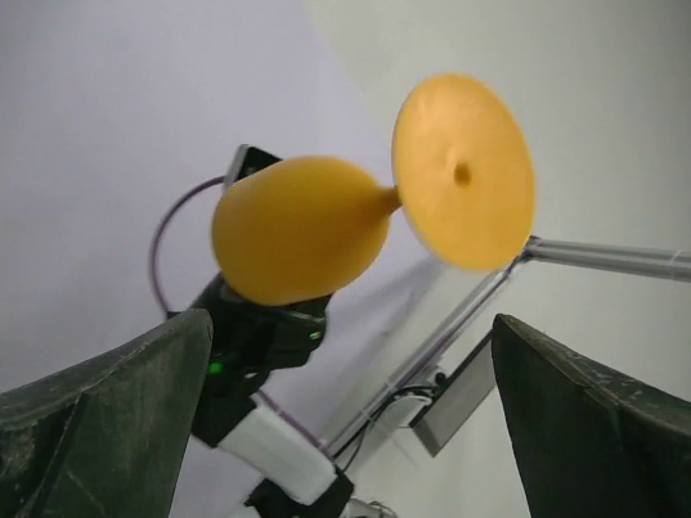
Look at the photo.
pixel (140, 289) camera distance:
0.760 meters.
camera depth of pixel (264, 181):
0.260 meters.
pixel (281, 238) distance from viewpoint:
0.253 meters.
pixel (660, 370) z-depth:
1.440 meters.
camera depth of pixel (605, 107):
1.232 meters.
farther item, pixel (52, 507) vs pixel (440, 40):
Pixel (440, 40).
